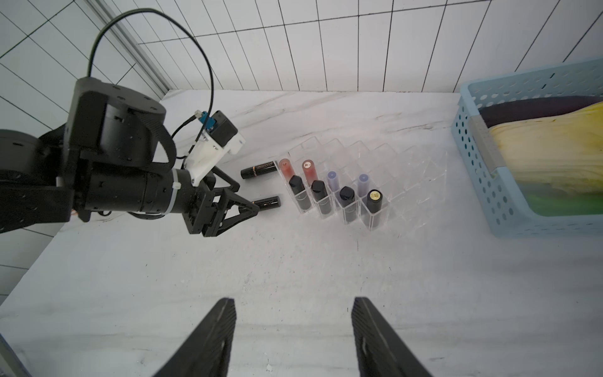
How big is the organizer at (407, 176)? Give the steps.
Real size ≈ 26.0 cm
Edges: (282, 178), (444, 193)
Size in pixels = √((444 − 282)² + (193 − 178)²) = 163 px
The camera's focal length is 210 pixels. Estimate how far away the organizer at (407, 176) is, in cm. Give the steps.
Distance = focal length × real size / size in pixels = 210 × 26.0 / 163 = 33.5 cm
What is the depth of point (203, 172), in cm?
26.9
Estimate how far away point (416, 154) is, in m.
0.38
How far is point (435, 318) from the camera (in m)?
0.27
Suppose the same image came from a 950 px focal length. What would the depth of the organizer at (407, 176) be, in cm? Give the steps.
Distance = focal length × real size / size in pixels = 950 × 26.0 / 163 = 151.5 cm
